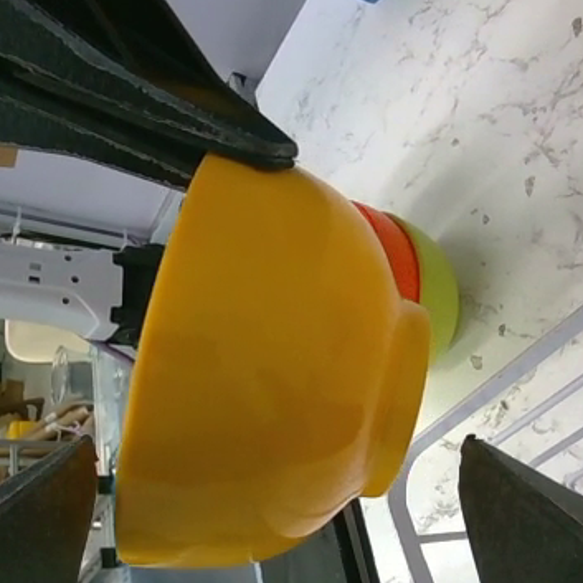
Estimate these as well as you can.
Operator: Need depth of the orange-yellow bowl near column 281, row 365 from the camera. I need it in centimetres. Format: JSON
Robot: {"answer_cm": 12.6}
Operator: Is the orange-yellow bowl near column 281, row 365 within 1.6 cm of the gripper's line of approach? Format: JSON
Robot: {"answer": false}
